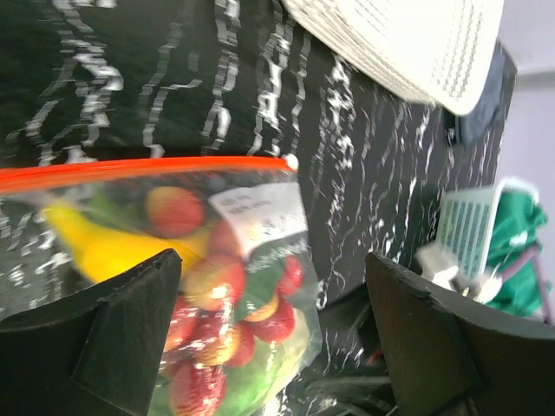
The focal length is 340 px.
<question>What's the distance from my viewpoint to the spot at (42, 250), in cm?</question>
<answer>That's 23.9 cm.</answer>
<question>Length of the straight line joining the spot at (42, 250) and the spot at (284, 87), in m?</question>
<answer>About 0.263 m, straight-line.</answer>
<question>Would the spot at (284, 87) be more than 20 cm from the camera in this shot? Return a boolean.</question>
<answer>True</answer>
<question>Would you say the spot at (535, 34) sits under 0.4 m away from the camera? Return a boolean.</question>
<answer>False</answer>
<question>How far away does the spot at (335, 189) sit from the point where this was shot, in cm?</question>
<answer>The camera is 43.5 cm from the spot at (335, 189).</answer>
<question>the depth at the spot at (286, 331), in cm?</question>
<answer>Estimated at 27.6 cm.</answer>
